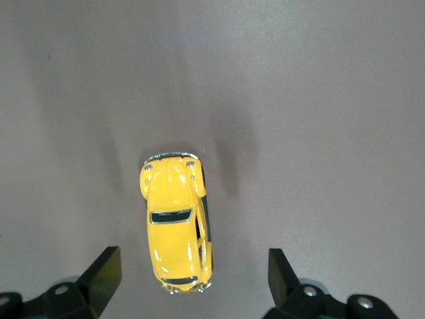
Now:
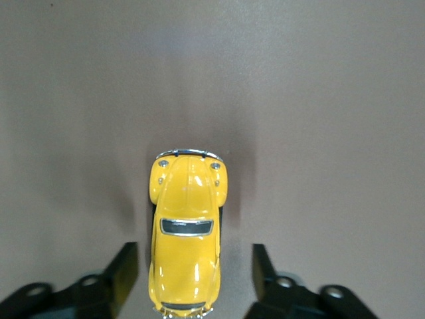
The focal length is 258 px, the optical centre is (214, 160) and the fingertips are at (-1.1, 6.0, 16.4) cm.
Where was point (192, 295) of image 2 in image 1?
[188, 271]
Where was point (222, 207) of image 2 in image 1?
[204, 197]
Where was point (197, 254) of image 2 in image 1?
[181, 237]
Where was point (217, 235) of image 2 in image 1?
[198, 220]
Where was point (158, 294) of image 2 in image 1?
[158, 272]
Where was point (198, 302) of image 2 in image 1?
[191, 276]
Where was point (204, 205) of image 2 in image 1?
[183, 197]
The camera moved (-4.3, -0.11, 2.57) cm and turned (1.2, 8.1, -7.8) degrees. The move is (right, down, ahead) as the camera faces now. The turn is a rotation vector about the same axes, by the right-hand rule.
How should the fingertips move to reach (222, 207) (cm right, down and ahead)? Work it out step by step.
Match in image 1: (204, 197)
Lens distortion: small
With the camera's turn undone = (204, 197) rotated by (-1.2, -8.1, 7.8) degrees = (162, 199)
Disparity in x = 162 - 222 = -60 px
Pixels from centre = 162 - 214 = -52 px
Depth = (focal length * move right - pixels from centre * move ahead) / disparity = (258 * (-4.3) - (-52) * 2.57) / (-60) = (-1109.4 - (-133.64)) / (-60) = -975.76 / (-60) = 16.3 cm
Right of the camera = (x - centre x) * depth / focal length = (222 - 214) * 16.3 / 258 = 0.5 cm
Down from the camera = (y - centre y) * depth / focal length = (207 - 160) * 16.3 / 258 = 3.0 cm
Offset = (right, down, depth) - fingertips = (0.5, 3.0, 16.3) - (-1.1, 6.0, 16.4) = (1.6, -3.0, -0.1) cm
Between the fingers? no
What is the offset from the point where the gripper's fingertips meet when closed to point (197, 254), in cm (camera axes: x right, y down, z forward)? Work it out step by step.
Match in image 1: (181, 237)
Lens distortion: small
With the camera's turn undone = (181, 237) rotated by (-1.2, -8.1, 7.8) degrees = (132, 238)
Disparity in x = 132 - 197 = -65 px
Pixels from centre = 132 - 214 = -82 px
Depth = (focal length * move right - pixels from centre * move ahead) / disparity = (258 * (-4.3) - (-82) * 2.57) / (-65) = (-1109.4 - (-210.74)) / (-65) = -898.66 / (-65) = 13.8 cm
Right of the camera = (x - centre x) * depth / focal length = (197 - 214) * 13.8 / 258 = -0.9 cm
Down from the camera = (y - centre y) * depth / focal length = (254 - 160) * 13.8 / 258 = 5.0 cm
Offset = (right, down, depth) - fingertips = (-0.9, 5.0, 13.8) - (-1.1, 6.0, 16.4) = (0.2, -1.0, -2.6) cm
Between the fingers? maybe
